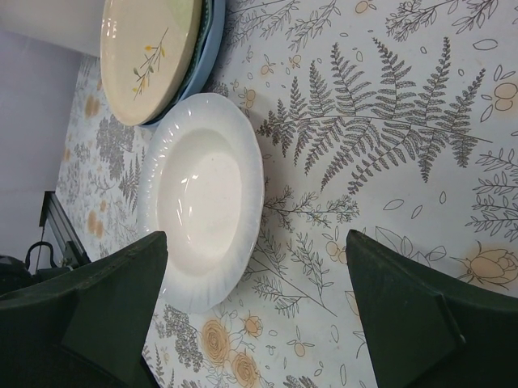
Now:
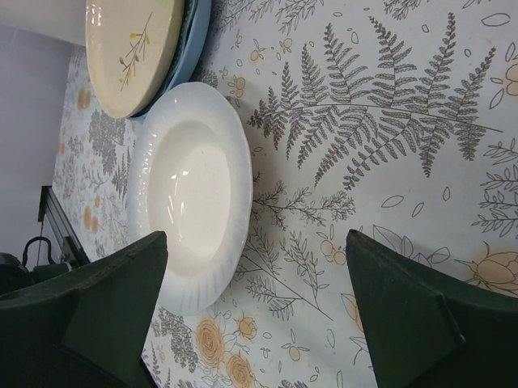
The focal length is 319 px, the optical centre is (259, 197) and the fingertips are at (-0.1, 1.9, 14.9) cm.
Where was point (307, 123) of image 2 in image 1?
[314, 132]
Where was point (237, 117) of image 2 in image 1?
[250, 126]
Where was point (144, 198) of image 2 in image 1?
[154, 202]
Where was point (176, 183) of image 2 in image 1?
[185, 187]
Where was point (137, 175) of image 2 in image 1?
[147, 179]
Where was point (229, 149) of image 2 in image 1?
[241, 156]
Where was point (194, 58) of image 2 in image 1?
[207, 71]
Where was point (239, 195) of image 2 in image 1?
[251, 198]
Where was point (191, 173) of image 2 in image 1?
[201, 178]
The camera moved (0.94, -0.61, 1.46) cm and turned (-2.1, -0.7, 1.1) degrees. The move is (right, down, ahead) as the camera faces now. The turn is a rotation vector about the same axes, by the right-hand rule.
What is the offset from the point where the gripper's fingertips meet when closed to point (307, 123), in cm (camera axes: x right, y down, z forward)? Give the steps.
In image 1: (314, 132)
Lens distortion: small
Without the rotation = (314, 132) rotated by (2.1, 0.7, -1.1) degrees = (317, 118)
Shift in x = 317 - 307 = 10 px
Pixels from centre = 317 - 259 = 58 px
Depth = (focal length * move right - pixels from centre * move ahead) / shift = (319 * 0.94 - 58 * 1.46) / 10 = (299.86 - 84.68) / 10 = 215.18 / 10 = 21.5 cm
Right of the camera = (x - centre x) * depth / focal length = (307 - 259) * 21.5 / 319 = 3.2 cm
Down from the camera = (y - centre y) * depth / focal length = (123 - 197) * 21.5 / 319 = -5.0 cm
Offset = (right, down, depth) - fingertips = (3.2, -5.0, 21.5) - (-0.1, 1.9, 14.9) = (3.3, -6.9, 6.6) cm
Between the fingers? no
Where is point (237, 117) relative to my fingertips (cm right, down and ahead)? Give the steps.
In image 1: (250, 126)
Lens distortion: small
Without the rotation = (250, 126) rotated by (2.1, 0.7, -1.1) degrees = (252, 114)
Shift in x = 252 - 237 = 15 px
Pixels from centre = 252 - 259 = -7 px
Depth = (focal length * move right - pixels from centre * move ahead) / shift = (319 * 0.94 - (-7) * 1.46) / 15 = (299.86 - (-10.22)) / 15 = 310.08 / 15 = 20.7 cm
Right of the camera = (x - centre x) * depth / focal length = (237 - 259) * 20.7 / 319 = -1.4 cm
Down from the camera = (y - centre y) * depth / focal length = (117 - 197) * 20.7 / 319 = -5.2 cm
Offset = (right, down, depth) - fingertips = (-1.4, -5.2, 20.7) - (-0.1, 1.9, 14.9) = (-1.3, -7.1, 5.8) cm
Between the fingers? no
